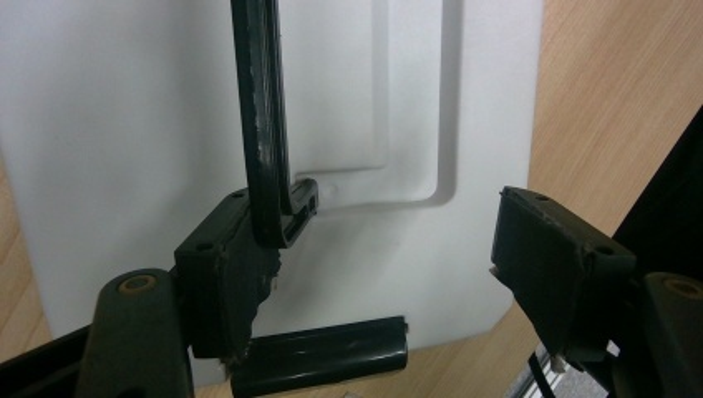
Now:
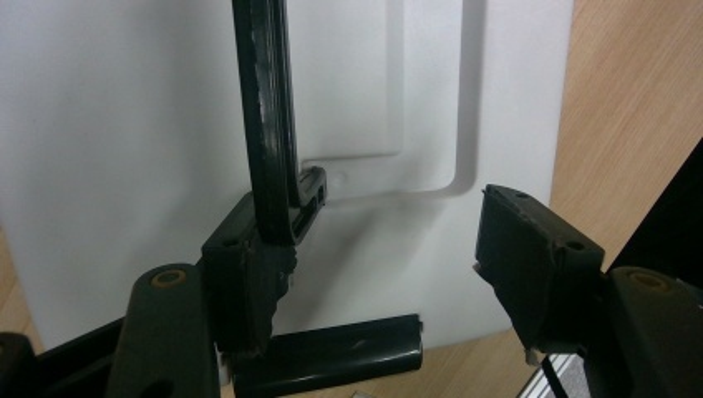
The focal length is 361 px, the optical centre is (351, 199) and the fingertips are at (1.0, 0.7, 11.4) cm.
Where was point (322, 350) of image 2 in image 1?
[313, 349]
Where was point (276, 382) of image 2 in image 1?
[272, 378]
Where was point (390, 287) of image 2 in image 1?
[378, 291]
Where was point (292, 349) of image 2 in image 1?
[282, 349]
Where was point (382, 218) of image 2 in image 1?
[370, 226]
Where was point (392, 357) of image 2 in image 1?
[378, 355]
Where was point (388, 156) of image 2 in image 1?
[375, 169]
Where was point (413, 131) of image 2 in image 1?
[398, 146]
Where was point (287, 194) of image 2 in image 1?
[280, 203]
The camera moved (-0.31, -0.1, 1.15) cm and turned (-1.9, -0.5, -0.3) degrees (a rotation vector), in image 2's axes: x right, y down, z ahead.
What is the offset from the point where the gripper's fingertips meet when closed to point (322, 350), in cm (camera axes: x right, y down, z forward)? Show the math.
In image 1: (313, 349)
Lens distortion: small
With the camera's turn undone = (313, 349) rotated by (1.9, 0.5, 0.3) degrees = (316, 335)
Parallax in y = 335 - 350 = -15 px
Pixels from centre = 335 - 199 = 136 px
Depth = (focal length * move down - pixels from centre * move ahead) / parallax = (361 * (-0.1) - 136 * 1.15) / (-15) = (-36.1 - 156.4) / (-15) = -192.5 / (-15) = 12.8 cm
Right of the camera = (x - centre x) * depth / focal length = (322 - 351) * 12.8 / 361 = -1.0 cm
Down from the camera = (y - centre y) * depth / focal length = (350 - 199) * 12.8 / 361 = 5.4 cm
Offset = (right, down, depth) - fingertips = (-1.0, 5.4, 12.8) - (1.0, 0.7, 11.4) = (-2.0, 4.7, 1.4) cm
Would closing now pinch that exact spot? no
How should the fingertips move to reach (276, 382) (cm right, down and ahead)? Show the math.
In image 1: (272, 378)
Lens distortion: small
With the camera's turn undone = (272, 378) rotated by (1.9, 0.5, 0.3) degrees = (276, 363)
Parallax in y = 363 - 382 = -19 px
Pixels from centre = 363 - 199 = 164 px
Depth = (focal length * move down - pixels from centre * move ahead) / parallax = (361 * (-0.1) - 164 * 1.15) / (-19) = (-36.1 - 188.6) / (-19) = -224.7 / (-19) = 11.8 cm
Right of the camera = (x - centre x) * depth / focal length = (276 - 351) * 11.8 / 361 = -2.5 cm
Down from the camera = (y - centre y) * depth / focal length = (382 - 199) * 11.8 / 361 = 6.0 cm
Offset = (right, down, depth) - fingertips = (-2.5, 6.0, 11.8) - (1.0, 0.7, 11.4) = (-3.5, 5.3, 0.4) cm
Would closing now pinch that exact spot? no
